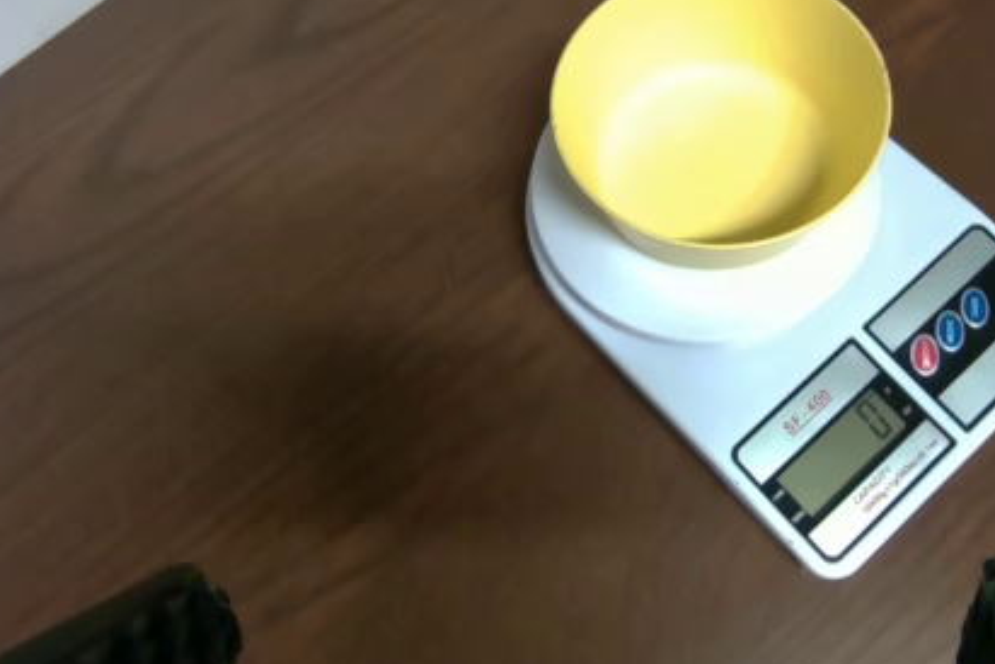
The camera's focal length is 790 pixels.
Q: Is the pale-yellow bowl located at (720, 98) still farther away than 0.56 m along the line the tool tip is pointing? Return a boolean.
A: false
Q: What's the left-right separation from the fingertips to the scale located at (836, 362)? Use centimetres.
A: right 9
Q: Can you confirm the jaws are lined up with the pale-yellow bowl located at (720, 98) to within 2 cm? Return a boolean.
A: false
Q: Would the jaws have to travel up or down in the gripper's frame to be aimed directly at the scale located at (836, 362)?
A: down
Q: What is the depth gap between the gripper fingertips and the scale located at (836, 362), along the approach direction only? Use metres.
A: 0.20
